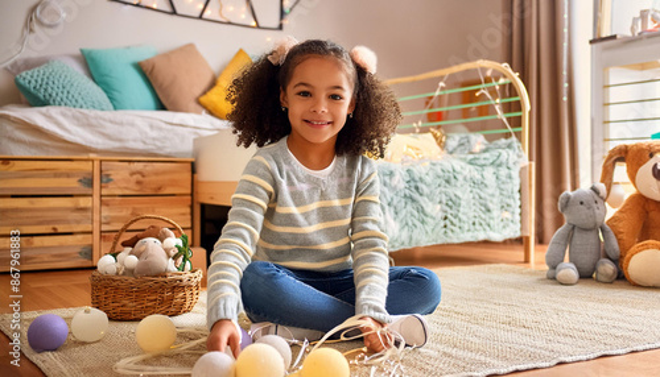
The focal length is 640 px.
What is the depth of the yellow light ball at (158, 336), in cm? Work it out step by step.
Endpoints: (134, 333), (177, 333)
True size ≈ 7.2 cm
Apparent size = 177 − 134 = 43 px
Distance from the camera = focal length × true size / apparent size = 640 × 7.2 / 43 = 107.2 cm
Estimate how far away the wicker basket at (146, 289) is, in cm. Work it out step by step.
Endpoints: (91, 274), (203, 274)
True size ≈ 25.8 cm
Apparent size = 203 − 91 = 112 px
Distance from the camera = focal length × true size / apparent size = 640 × 25.8 / 112 = 147.4 cm
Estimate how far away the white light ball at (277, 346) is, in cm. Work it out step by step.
Endpoints: (257, 338), (290, 367)
True size ≈ 6.6 cm
Apparent size = √((290 − 257)² + (367 − 338)²) = 44 px
Distance from the camera = focal length × true size / apparent size = 640 × 6.6 / 44 = 96.0 cm
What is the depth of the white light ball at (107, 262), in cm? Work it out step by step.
Endpoints: (108, 254), (108, 274)
True size ≈ 4.7 cm
Apparent size = 274 − 254 = 20 px
Distance from the camera = focal length × true size / apparent size = 640 × 4.7 / 20 = 150.4 cm
